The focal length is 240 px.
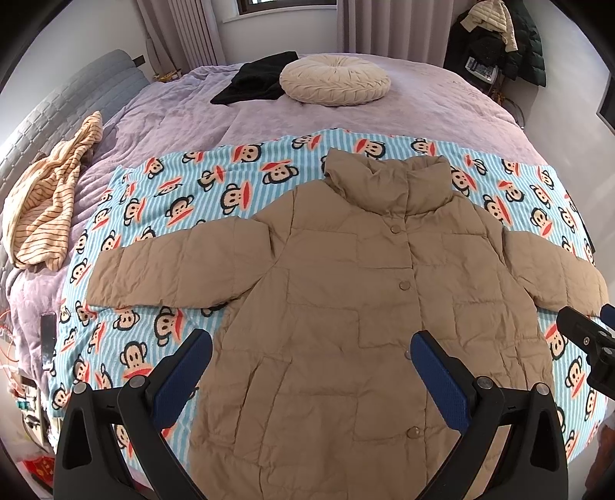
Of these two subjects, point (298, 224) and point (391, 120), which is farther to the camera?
point (391, 120)

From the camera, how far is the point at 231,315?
33.1cm

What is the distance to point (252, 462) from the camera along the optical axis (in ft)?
0.686

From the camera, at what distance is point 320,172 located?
45.4cm

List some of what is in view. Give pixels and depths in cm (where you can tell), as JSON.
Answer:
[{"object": "grey padded headboard", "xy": [65, 103]}, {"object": "dark phone", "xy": [48, 334]}, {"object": "bunched yellow-striped cloth", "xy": [46, 200]}, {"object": "crumpled black garment", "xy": [257, 78], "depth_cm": 67.1}, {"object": "blue-striped blanket", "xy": [215, 180], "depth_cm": 47.9}, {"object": "round cream cushion", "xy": [334, 78], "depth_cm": 52.6}]

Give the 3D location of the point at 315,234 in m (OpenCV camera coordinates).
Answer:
(0.010, -0.045, 0.372)

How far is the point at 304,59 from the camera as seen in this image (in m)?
0.620

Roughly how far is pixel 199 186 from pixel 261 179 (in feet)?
0.482

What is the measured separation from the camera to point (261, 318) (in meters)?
0.315

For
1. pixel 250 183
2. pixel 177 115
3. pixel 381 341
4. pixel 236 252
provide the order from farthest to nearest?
pixel 177 115 > pixel 250 183 > pixel 236 252 > pixel 381 341

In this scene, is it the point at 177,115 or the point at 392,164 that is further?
the point at 177,115

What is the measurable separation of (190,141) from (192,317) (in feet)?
1.817

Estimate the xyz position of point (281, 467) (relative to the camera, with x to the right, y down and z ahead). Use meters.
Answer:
(-0.033, 0.241, 0.202)

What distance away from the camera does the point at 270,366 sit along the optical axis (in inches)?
10.89

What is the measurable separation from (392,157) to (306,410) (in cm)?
50.2

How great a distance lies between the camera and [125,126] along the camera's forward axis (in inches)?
26.63

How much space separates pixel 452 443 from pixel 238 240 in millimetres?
430

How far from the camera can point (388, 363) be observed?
0.263 metres
